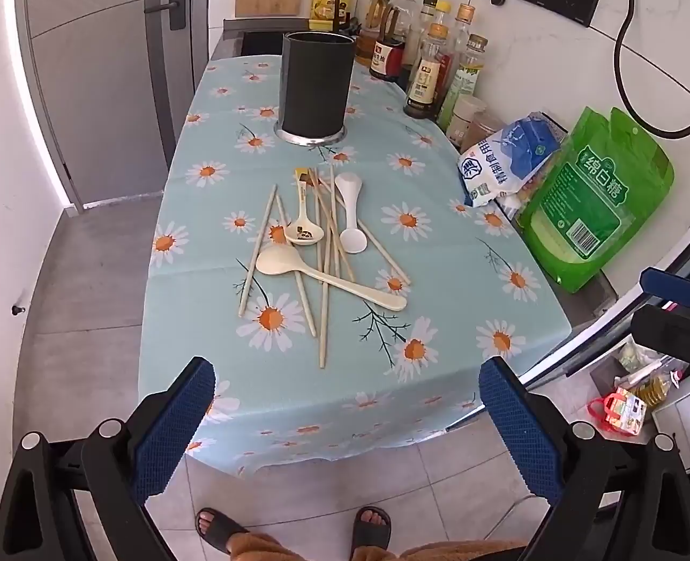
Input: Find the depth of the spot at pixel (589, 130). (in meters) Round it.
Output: approximately 0.30 meters
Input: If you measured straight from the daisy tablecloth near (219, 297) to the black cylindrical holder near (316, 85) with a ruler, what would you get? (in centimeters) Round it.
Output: approximately 32 centimeters
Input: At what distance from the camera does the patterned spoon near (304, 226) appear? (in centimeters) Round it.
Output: approximately 37 centimeters
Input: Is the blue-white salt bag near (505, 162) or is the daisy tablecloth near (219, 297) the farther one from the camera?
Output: the blue-white salt bag
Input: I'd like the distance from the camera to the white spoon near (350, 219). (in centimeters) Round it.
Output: approximately 38 centimeters
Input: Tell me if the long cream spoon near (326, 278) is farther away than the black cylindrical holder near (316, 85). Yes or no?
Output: no
